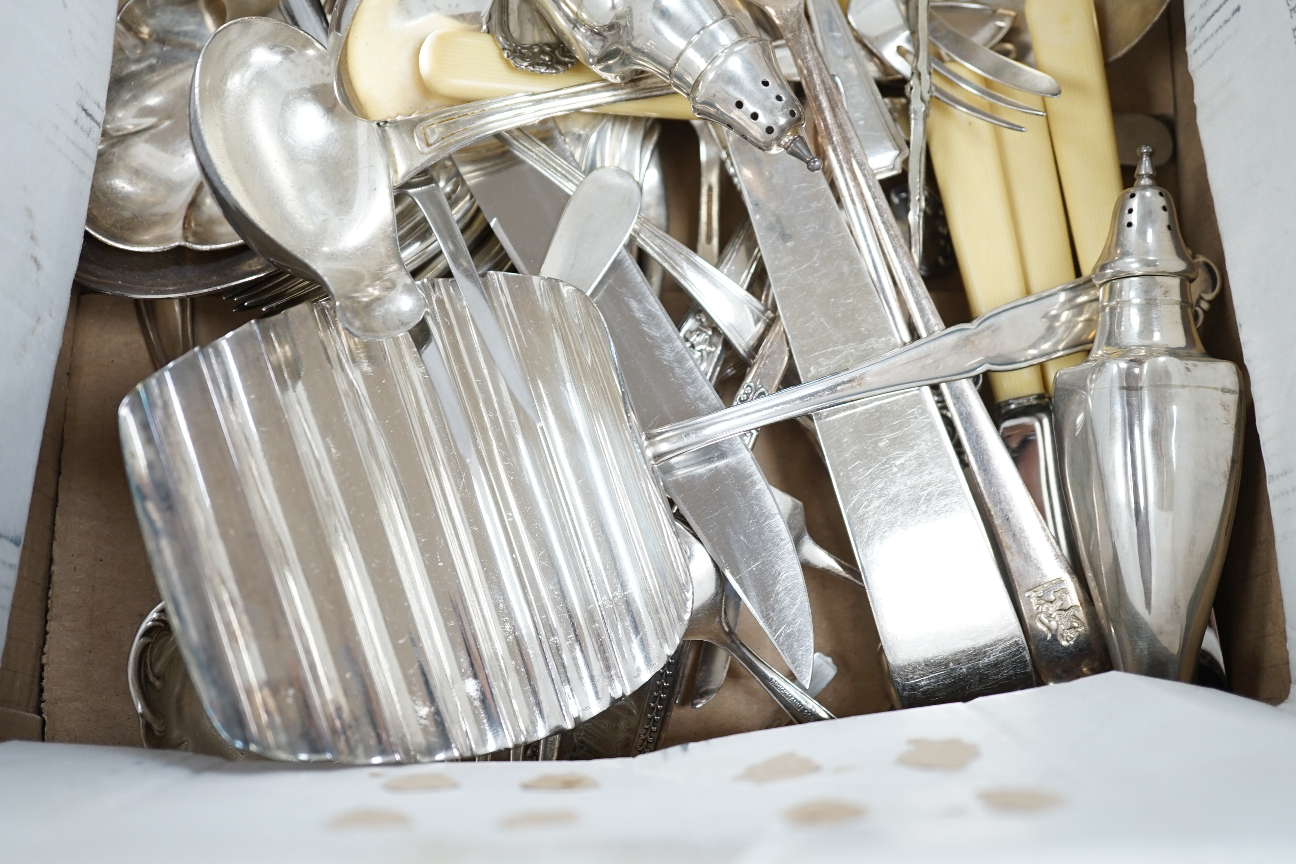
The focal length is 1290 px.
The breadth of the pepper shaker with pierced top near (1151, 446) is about 4.2 cm.
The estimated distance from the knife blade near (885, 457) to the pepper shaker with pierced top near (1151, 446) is 6.2 cm.
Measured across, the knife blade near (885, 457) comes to 2.9 cm.
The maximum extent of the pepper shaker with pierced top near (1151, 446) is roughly 12.4 cm.
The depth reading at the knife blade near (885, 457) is 31.9 cm.
